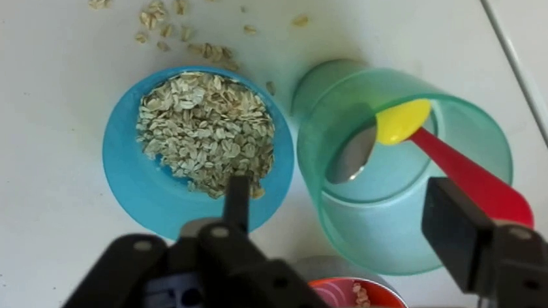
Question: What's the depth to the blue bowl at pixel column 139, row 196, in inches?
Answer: 12.6

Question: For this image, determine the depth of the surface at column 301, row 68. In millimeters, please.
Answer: 331

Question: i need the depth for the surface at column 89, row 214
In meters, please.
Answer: 0.361

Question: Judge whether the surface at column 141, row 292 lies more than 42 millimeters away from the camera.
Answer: yes

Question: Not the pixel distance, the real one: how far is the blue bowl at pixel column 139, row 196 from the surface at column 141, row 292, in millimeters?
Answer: 230

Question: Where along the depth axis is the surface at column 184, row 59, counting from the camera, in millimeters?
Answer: 320

